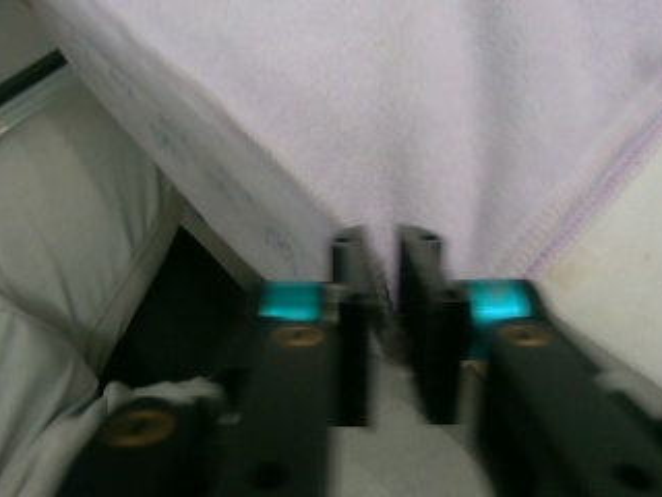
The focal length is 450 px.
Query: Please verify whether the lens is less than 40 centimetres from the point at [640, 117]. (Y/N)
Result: Y
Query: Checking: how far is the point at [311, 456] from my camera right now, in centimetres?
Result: 4.8 centimetres, roughly.
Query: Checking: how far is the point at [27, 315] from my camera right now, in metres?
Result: I'd estimate 0.333 metres.
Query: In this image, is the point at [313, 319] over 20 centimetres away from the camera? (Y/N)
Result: N
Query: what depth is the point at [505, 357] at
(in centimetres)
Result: It's about 6.2 centimetres away.
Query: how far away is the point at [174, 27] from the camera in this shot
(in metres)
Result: The camera is 0.185 metres from the point at [174, 27].
